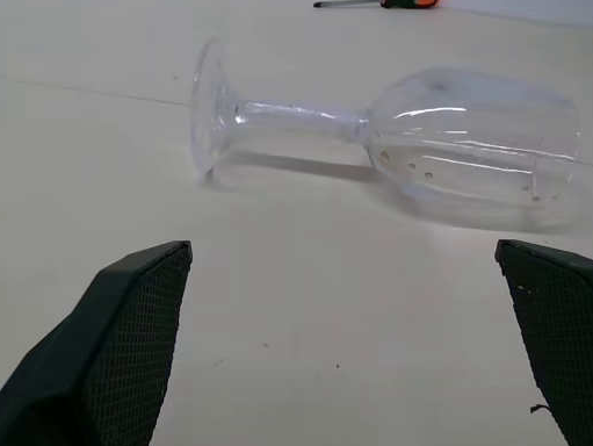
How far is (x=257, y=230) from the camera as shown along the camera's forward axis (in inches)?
8.64

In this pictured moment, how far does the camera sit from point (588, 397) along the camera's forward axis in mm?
71

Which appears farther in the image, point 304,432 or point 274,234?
point 274,234

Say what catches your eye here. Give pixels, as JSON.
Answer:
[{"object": "wine glass", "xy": [397, 141]}]

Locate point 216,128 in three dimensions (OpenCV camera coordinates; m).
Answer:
(-0.047, -0.055, 0.268)

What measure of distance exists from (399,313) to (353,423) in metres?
0.052

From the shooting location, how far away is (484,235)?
235 mm

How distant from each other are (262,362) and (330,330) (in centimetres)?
3.0

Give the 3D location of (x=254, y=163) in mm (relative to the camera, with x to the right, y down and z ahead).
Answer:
(-23, -34, 258)

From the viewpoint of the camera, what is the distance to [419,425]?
0.153 meters

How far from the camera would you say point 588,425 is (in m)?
0.071

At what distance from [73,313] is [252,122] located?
22.4 cm

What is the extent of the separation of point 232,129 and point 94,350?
224mm

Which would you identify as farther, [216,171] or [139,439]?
[216,171]

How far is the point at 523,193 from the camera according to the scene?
0.831 ft

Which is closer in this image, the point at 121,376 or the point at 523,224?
the point at 121,376

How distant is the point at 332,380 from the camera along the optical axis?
0.535ft

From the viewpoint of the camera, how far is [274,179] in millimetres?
250
